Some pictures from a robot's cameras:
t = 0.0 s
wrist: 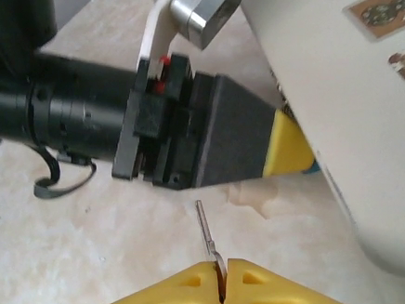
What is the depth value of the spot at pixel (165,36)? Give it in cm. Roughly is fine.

20

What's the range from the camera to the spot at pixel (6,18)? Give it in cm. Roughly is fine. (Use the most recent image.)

17

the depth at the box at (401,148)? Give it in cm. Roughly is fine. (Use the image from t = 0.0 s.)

14

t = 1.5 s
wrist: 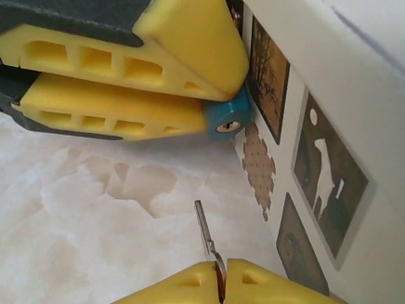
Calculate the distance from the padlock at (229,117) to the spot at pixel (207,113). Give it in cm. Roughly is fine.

1

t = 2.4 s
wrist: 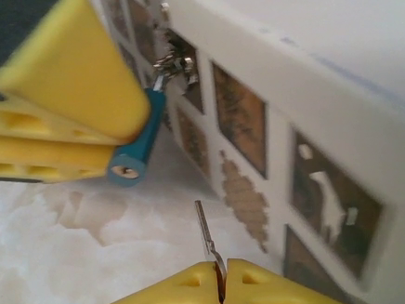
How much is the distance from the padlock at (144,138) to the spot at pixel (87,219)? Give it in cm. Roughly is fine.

10

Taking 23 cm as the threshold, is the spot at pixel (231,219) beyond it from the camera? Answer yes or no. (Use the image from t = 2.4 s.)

no

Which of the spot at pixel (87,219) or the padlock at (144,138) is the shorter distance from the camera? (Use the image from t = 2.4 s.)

padlock at (144,138)

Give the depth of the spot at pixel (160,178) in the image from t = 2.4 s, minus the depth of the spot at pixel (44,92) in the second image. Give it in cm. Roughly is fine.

8

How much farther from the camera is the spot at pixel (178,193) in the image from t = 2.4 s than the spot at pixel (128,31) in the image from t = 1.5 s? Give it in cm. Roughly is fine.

11

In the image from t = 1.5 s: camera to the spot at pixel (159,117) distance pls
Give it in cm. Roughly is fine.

12

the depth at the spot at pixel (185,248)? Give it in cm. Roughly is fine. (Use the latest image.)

16

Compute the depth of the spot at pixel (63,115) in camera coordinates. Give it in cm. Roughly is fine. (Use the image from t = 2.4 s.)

9

